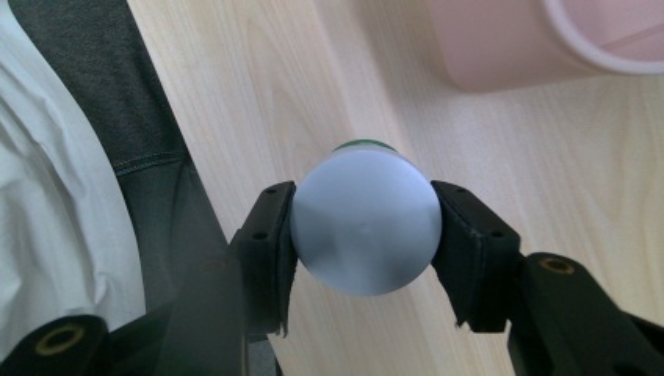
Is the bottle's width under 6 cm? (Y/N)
Y
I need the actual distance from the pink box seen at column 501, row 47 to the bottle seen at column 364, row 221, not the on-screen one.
7.7 cm
